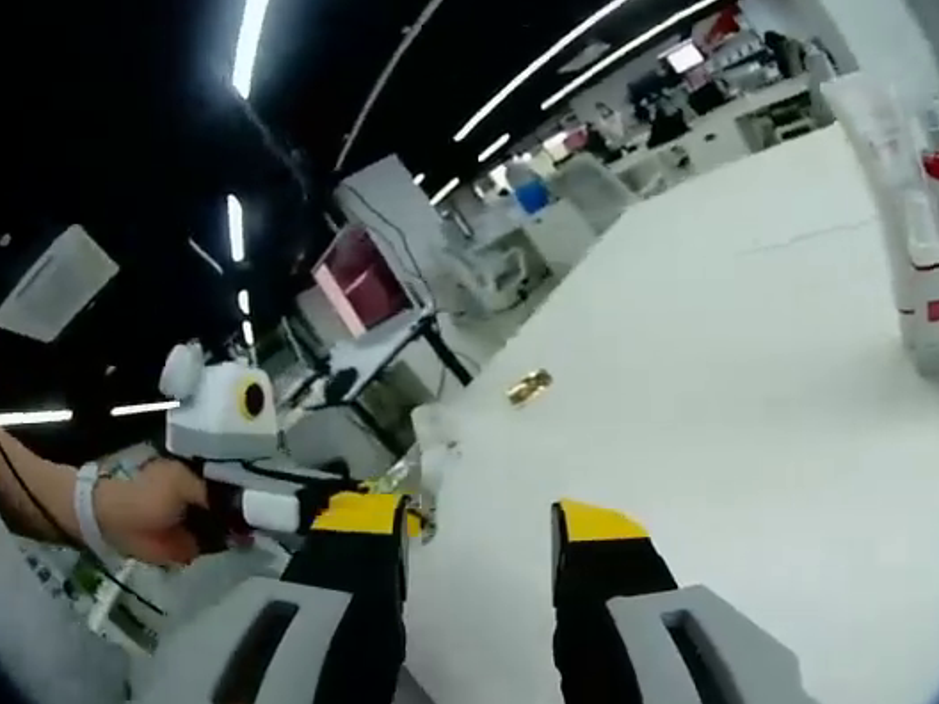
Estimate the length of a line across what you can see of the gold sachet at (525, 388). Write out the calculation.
True span ≈ 6.4 cm
Edges: (509, 400), (549, 373)
Span in pixels = sqrt((549 - 509)^2 + (400 - 373)^2) = 48 px
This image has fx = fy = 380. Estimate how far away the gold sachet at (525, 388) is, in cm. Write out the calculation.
Depth = focal length * true span / span in pixels = 380 * 6.4 / 48 = 50.7 cm
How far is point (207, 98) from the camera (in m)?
1.585
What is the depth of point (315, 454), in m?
1.559
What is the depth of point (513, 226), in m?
3.066
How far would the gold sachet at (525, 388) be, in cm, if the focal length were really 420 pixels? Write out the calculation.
Depth = focal length * true span / span in pixels = 420 * 6.4 / 48 = 56.0 cm
